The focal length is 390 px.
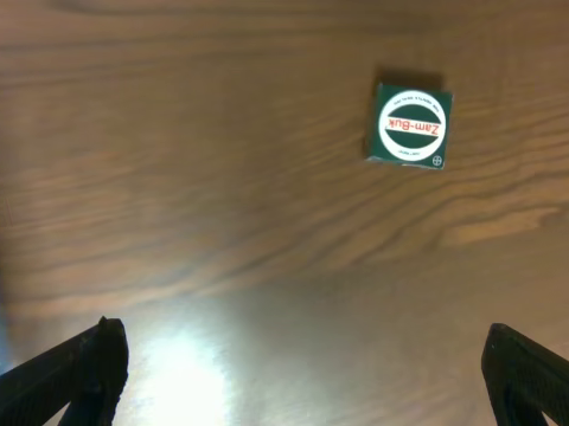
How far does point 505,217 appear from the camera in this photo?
34.2 centimetres

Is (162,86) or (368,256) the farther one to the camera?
(368,256)

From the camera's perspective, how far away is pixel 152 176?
327 mm

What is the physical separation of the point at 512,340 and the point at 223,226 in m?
0.273

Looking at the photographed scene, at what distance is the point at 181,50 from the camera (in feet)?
1.040

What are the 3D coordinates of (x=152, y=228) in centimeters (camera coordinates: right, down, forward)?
(-11.2, 1.4, 33.2)

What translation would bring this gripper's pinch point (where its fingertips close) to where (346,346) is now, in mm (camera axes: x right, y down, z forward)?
(53, 88, 255)

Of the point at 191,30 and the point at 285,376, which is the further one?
the point at 285,376

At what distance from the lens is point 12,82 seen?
31.5 centimetres

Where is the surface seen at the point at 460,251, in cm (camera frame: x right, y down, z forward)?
(16.1, 3.5, 34.4)

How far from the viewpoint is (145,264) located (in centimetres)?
33.5

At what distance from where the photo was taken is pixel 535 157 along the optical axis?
0.337 metres

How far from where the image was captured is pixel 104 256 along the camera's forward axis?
333 millimetres

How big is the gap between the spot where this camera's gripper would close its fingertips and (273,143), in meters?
0.251

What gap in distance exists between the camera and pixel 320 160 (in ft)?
1.084

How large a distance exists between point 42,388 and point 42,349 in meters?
0.332

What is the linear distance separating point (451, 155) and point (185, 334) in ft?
0.930

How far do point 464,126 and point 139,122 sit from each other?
0.279 meters

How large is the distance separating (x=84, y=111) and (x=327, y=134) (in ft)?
0.658

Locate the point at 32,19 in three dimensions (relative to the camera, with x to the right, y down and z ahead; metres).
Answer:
(-0.199, -0.153, 0.310)

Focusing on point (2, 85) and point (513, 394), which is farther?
point (2, 85)

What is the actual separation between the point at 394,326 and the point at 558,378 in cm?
29.8

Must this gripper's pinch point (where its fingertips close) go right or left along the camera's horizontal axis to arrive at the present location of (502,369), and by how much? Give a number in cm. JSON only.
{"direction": "right", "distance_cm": 4.5}

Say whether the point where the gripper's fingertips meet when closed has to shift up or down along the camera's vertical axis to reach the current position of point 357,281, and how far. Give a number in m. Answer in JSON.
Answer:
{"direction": "down", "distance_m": 0.027}

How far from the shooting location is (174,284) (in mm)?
338
